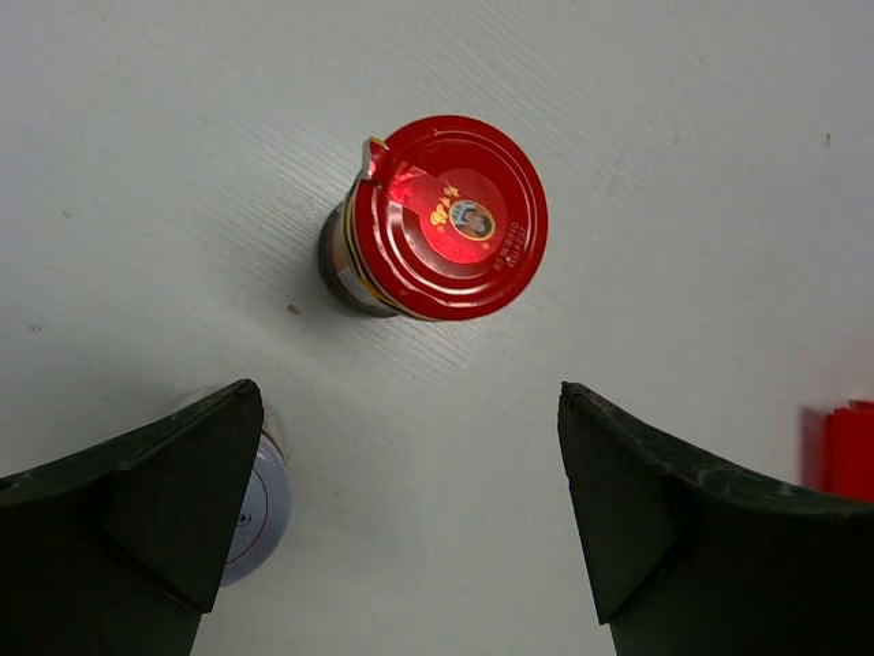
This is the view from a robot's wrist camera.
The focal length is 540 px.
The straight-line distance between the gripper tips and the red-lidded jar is 5.0 cm.
